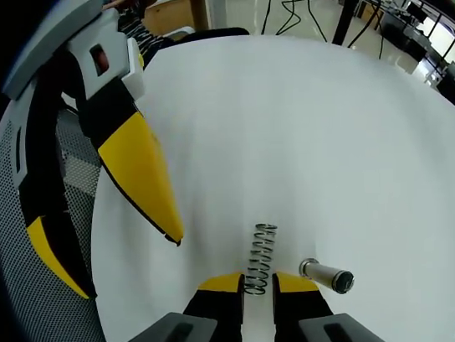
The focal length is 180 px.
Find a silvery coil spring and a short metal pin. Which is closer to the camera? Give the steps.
Silvery coil spring: at (262, 251), depth ~ 12.8 cm
Short metal pin: at (327, 275), depth ~ 8.0 cm
Compare the depths: 8.0 < 12.8
Answer: short metal pin
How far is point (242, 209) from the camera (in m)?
0.138
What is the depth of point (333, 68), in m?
0.192
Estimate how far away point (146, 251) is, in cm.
12.9
